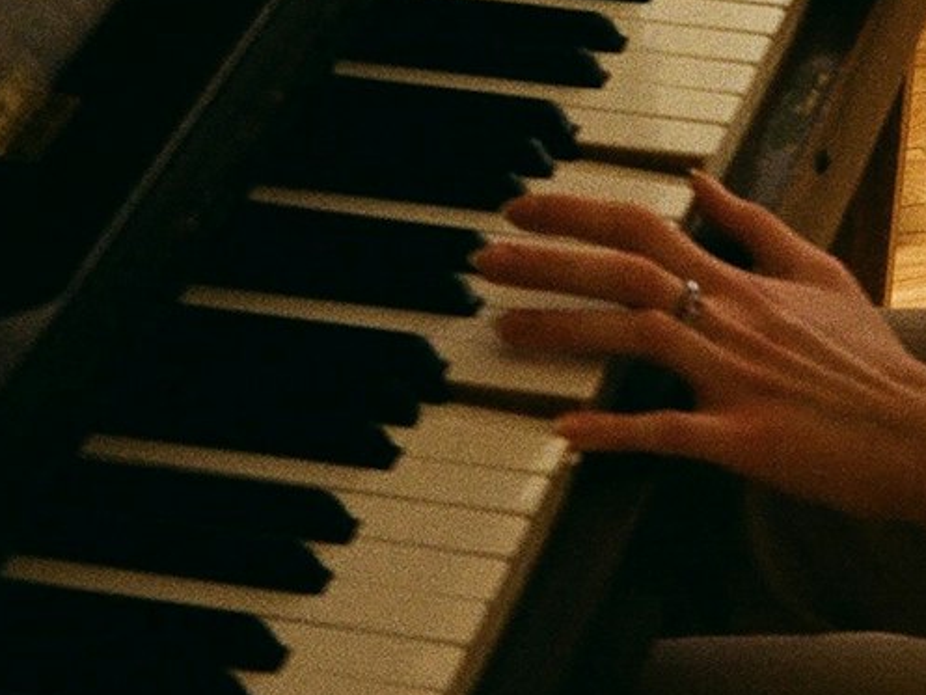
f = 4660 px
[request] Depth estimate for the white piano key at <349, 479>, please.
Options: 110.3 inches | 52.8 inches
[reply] 52.8 inches
